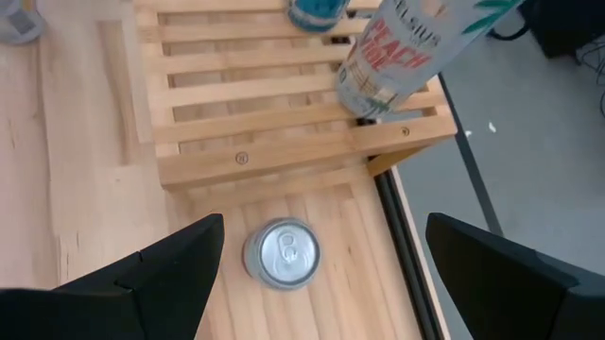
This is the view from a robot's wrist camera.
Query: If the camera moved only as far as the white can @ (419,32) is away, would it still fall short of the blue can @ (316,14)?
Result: Yes.
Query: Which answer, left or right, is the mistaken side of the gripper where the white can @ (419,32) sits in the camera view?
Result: Left.
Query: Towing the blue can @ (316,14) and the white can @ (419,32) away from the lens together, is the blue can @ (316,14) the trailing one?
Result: No.
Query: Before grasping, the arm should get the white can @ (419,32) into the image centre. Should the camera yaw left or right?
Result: Right.
